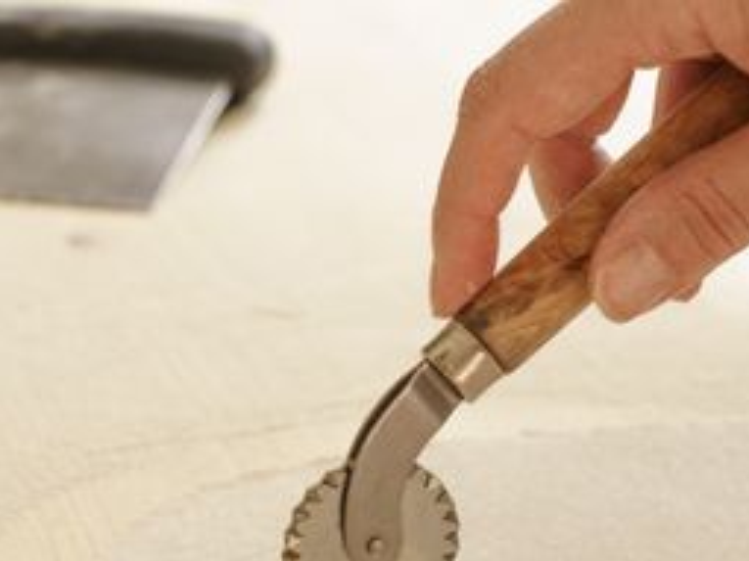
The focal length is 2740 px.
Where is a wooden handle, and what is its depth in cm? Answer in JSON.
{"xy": [585, 221], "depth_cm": 53.0}
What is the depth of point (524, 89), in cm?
55.2
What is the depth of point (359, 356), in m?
0.691
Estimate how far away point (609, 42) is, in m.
0.540
